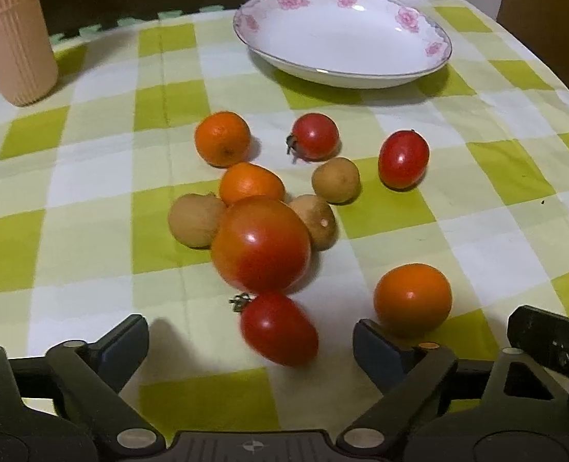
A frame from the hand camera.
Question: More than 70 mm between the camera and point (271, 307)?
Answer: Yes

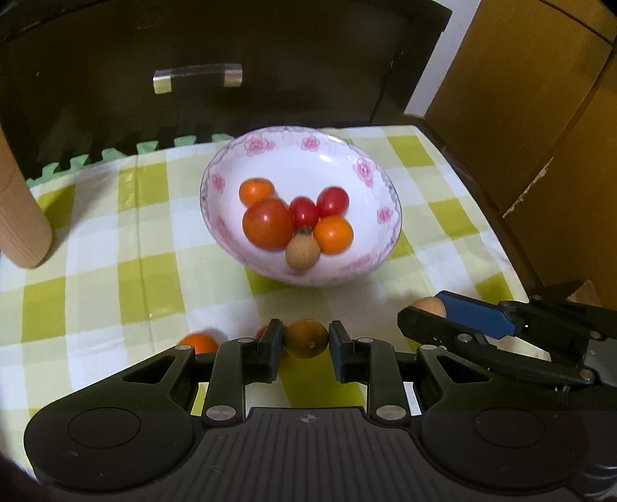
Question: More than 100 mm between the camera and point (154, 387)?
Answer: No

